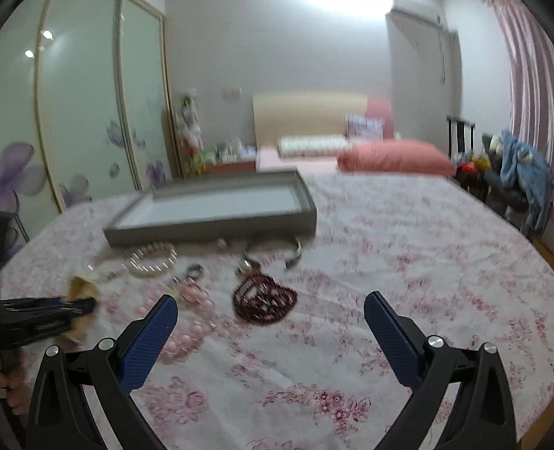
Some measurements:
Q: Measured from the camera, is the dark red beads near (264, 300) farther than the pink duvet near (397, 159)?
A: No.
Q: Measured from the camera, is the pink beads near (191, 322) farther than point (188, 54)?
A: No.
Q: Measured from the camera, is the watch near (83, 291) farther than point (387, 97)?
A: No.
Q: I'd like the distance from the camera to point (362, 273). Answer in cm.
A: 22.1
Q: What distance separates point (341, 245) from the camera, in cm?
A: 26.9
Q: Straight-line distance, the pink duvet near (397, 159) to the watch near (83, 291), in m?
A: 1.351
